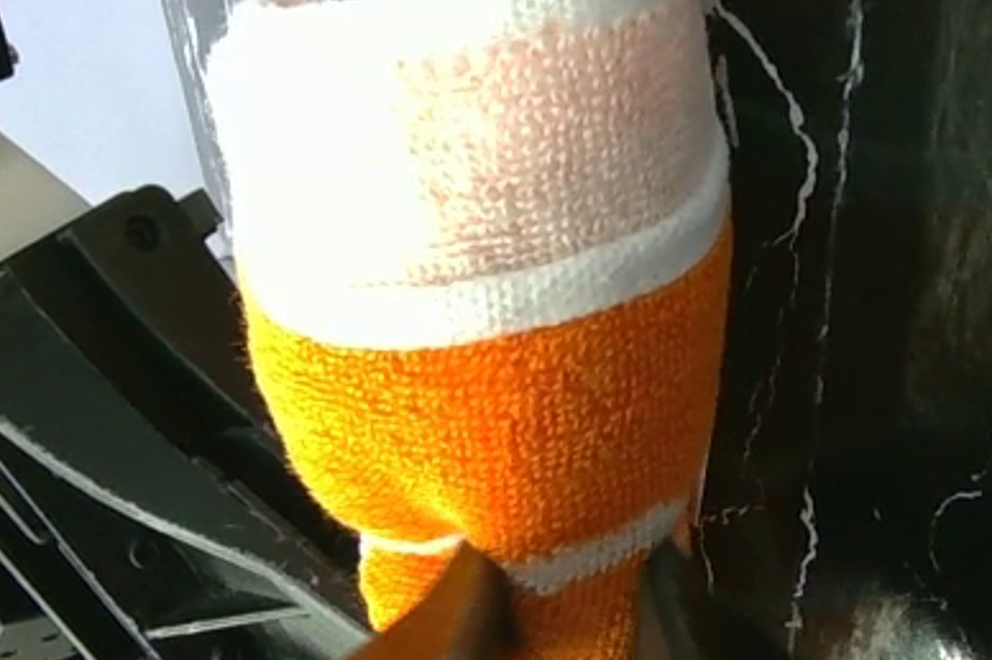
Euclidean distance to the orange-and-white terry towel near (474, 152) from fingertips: 7.5 centimeters.
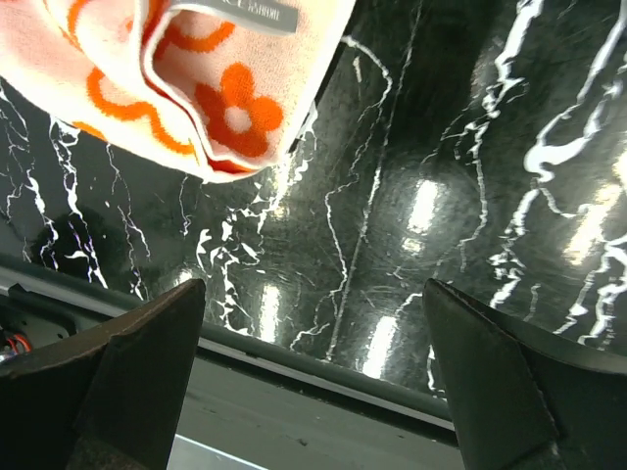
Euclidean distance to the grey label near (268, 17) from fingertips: 12.1 centimeters.
